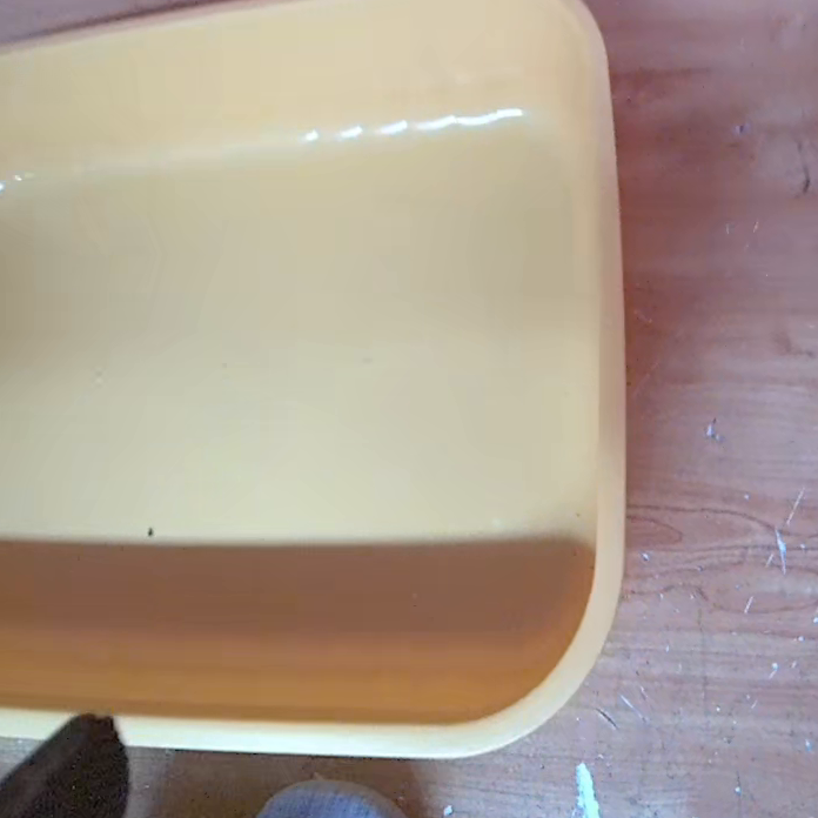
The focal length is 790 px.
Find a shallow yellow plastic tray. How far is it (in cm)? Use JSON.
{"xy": [174, 446], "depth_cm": 34.8}
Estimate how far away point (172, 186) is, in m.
0.39
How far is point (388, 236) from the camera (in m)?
0.35
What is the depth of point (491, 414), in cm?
31.5
